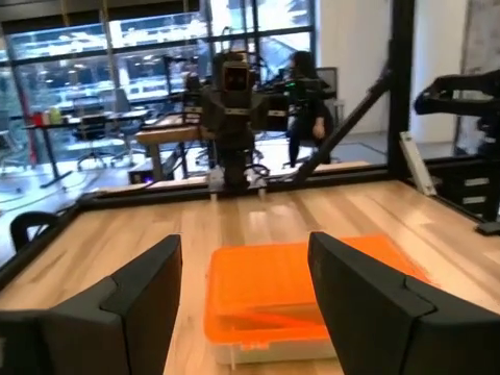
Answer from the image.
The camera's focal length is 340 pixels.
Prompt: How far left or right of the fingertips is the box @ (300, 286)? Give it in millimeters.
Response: 66 mm right

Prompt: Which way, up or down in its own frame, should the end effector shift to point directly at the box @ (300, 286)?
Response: down

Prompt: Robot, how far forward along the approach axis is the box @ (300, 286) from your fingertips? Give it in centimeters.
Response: approximately 16.8 cm

